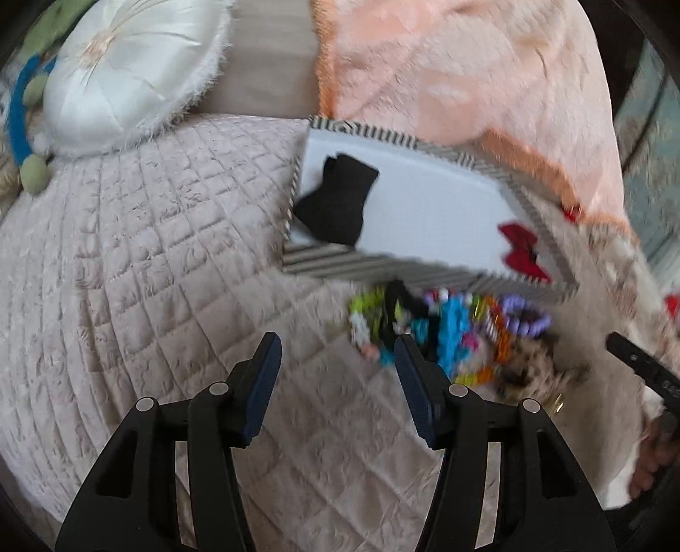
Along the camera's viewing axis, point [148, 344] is 132 mm out.
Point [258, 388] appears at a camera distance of 81 mm.
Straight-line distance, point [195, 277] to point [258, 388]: 122 mm.
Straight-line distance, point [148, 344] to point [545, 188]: 709 mm.
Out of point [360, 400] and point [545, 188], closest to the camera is point [360, 400].
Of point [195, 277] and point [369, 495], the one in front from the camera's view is point [369, 495].
